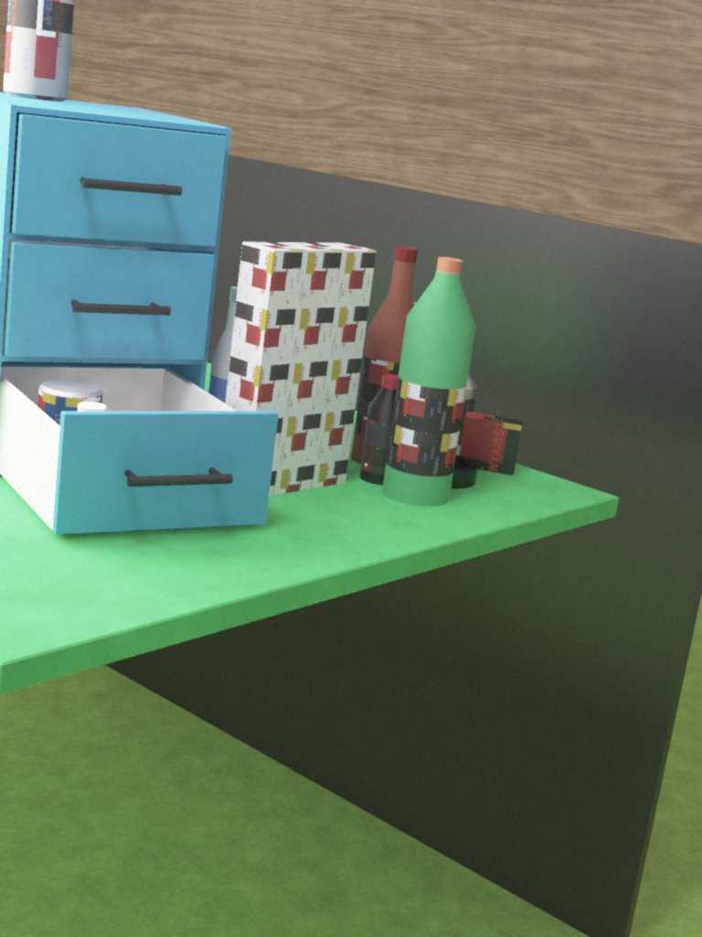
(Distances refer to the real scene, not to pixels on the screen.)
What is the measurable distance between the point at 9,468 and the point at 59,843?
1.114 meters

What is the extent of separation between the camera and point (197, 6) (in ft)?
16.303

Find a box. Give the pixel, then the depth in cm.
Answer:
(302, 352), 168.2 cm

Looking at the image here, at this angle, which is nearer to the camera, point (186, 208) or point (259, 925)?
point (186, 208)

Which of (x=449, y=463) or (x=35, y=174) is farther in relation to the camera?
(x=449, y=463)

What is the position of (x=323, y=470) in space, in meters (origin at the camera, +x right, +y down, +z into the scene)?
(-0.036, 0.003, 1.772)

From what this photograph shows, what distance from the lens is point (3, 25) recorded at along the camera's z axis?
17.453 feet

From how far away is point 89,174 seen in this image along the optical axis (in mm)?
1577

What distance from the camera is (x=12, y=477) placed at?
5.234ft

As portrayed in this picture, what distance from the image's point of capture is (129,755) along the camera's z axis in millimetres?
2824

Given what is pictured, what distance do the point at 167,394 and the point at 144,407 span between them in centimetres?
3.7

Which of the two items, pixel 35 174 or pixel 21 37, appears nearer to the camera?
pixel 35 174

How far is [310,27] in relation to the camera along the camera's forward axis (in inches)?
189.36

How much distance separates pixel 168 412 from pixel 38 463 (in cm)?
15.7

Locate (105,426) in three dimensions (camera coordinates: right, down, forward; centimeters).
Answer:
(-25.8, -4.4, 144.5)

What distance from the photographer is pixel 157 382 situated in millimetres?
1805

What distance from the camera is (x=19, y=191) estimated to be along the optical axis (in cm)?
154.4

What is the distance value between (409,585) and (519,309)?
0.572m
